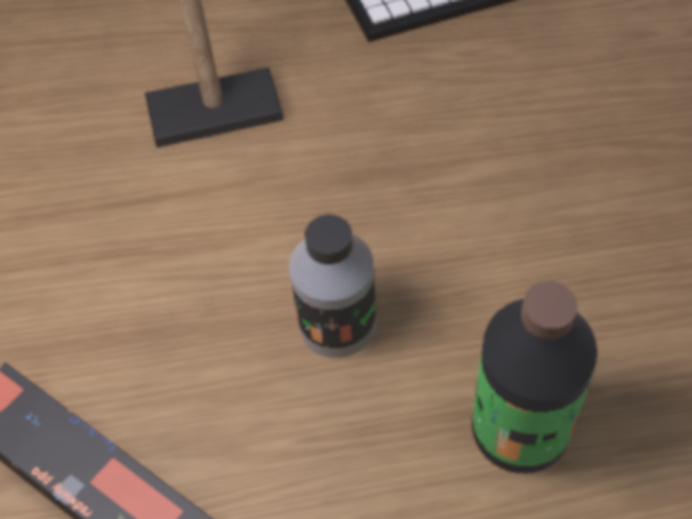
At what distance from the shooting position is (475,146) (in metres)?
0.818

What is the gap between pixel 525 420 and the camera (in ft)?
1.955

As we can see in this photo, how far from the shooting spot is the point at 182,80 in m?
0.870

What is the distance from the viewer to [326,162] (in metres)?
0.816

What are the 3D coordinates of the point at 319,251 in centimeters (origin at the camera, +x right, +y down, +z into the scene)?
(-1.6, -0.5, 63.0)

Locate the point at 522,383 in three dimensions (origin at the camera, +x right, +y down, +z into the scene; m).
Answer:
(0.101, 0.071, 0.569)

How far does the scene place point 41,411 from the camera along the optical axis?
669 millimetres

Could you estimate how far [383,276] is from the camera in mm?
756

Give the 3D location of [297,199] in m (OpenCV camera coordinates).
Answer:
(-0.037, -0.047, 0.797)

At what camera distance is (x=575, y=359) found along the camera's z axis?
56.5 cm

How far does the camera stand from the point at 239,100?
2.742 feet

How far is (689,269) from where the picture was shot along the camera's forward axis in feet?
2.445
